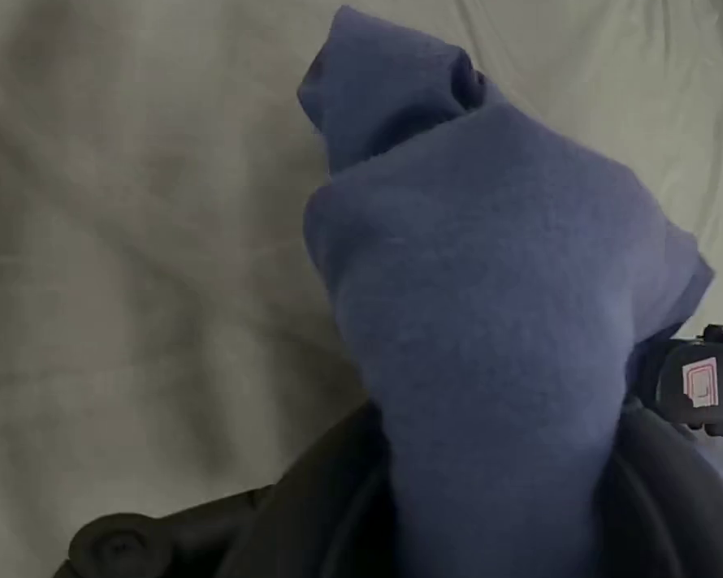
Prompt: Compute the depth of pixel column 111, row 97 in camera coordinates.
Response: About 9.5cm.

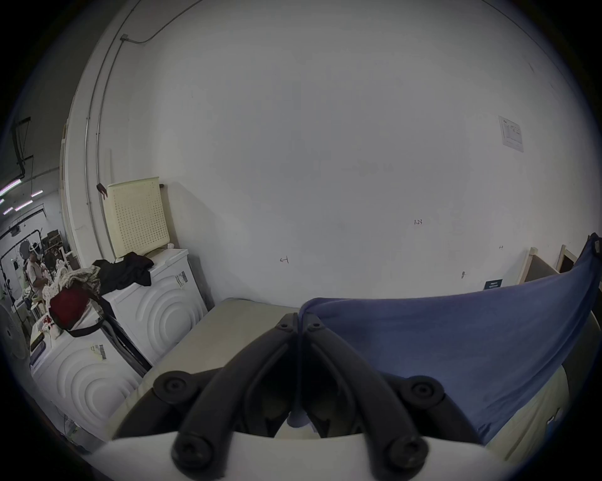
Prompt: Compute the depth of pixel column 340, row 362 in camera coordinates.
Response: About 6.2cm.

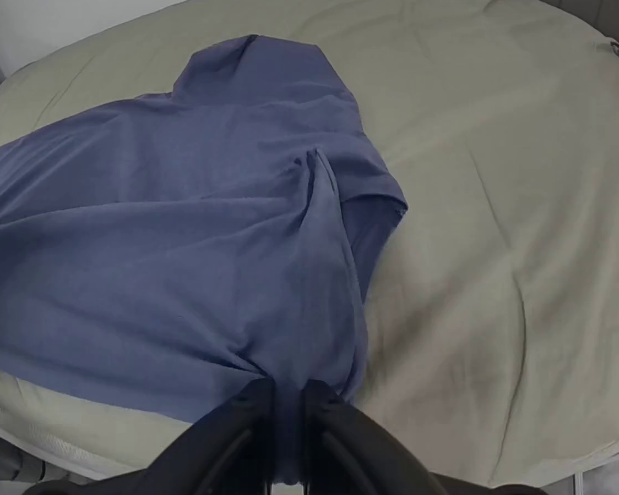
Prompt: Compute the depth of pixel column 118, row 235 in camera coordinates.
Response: About 19.9cm.

